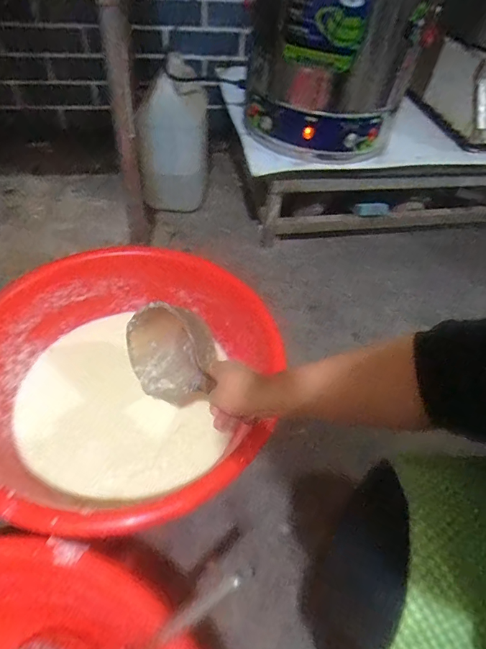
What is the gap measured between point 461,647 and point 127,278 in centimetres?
73.7

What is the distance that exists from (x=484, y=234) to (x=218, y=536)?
48.44 inches

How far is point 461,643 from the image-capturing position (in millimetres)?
273

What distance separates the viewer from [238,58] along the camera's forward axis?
47.01 inches

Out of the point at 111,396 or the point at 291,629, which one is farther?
the point at 111,396

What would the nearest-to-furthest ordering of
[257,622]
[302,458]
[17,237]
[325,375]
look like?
[325,375] → [257,622] → [302,458] → [17,237]

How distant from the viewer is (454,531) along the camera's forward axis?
293 mm

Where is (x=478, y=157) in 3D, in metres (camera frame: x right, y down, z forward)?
(0.601, -0.425, 1.063)

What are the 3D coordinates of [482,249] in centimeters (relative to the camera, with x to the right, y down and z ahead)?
(80.3, -25.2, 139.5)

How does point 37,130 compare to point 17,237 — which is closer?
point 17,237

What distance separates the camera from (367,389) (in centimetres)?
43.4

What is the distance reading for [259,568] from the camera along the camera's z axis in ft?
2.092

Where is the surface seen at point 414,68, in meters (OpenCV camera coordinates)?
(0.432, -0.644, 1.051)

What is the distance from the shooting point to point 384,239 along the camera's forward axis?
1.229m

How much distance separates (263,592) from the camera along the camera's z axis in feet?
1.998

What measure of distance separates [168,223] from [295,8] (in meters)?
0.562

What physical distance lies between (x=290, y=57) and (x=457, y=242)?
2.731 ft

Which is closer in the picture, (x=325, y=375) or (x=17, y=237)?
(x=325, y=375)

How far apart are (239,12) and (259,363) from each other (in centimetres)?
87.3

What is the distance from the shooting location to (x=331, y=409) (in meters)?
0.456

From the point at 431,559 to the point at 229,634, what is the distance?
42.7 centimetres

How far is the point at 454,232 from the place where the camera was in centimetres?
131.1

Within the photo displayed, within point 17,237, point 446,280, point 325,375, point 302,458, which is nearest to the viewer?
point 325,375
